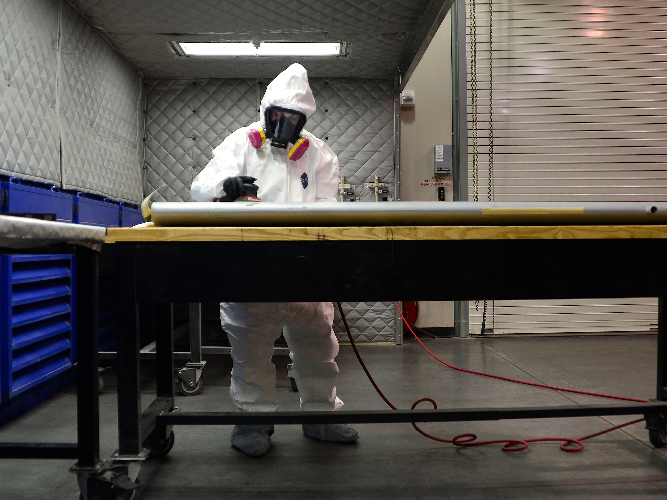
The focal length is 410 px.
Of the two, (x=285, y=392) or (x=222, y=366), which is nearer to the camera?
(x=285, y=392)

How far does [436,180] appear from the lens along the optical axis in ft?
11.6

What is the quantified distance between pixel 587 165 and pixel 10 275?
4178 mm

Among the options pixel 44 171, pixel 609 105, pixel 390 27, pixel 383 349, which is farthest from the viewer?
pixel 609 105

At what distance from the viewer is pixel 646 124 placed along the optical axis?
12.3ft

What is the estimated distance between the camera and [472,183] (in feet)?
11.8

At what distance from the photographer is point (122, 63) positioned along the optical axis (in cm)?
289

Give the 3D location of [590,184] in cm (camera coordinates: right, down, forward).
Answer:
(230, -59, 367)

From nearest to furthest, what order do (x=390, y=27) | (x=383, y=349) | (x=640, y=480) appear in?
(x=640, y=480), (x=390, y=27), (x=383, y=349)

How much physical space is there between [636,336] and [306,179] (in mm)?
3496

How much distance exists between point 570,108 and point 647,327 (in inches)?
82.7

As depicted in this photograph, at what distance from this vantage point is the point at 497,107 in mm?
3601

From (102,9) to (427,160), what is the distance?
8.21ft

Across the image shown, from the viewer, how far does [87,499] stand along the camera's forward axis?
0.97m

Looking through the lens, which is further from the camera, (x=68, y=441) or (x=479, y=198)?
(x=479, y=198)

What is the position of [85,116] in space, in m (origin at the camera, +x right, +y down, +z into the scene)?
(-1.46, -0.79, 2.42)

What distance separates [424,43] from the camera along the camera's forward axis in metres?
2.53

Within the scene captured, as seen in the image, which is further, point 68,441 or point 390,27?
point 390,27

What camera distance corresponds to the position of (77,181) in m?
2.30

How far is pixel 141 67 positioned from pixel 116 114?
496 millimetres

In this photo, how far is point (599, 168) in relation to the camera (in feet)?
12.1

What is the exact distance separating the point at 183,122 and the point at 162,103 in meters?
0.23

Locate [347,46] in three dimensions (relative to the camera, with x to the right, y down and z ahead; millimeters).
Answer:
(91, -1356, 2732)
